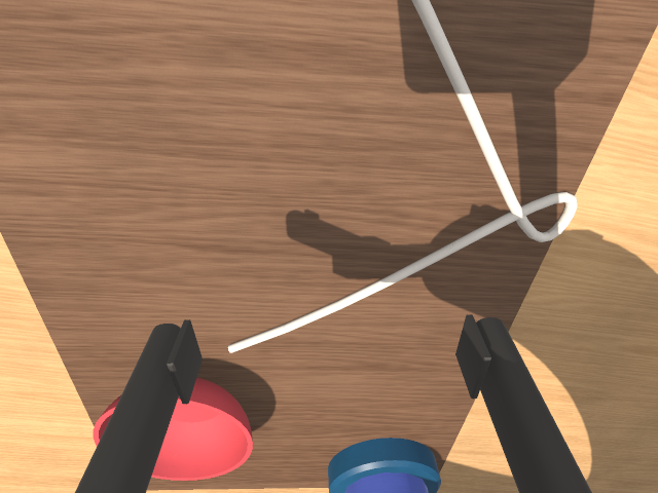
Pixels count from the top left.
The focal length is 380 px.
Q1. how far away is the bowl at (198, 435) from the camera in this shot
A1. 26.6 cm

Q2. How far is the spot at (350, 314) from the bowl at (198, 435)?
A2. 14.5 cm

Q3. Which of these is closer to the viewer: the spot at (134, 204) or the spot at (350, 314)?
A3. the spot at (134, 204)

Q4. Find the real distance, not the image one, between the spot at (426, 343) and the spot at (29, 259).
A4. 21.9 cm

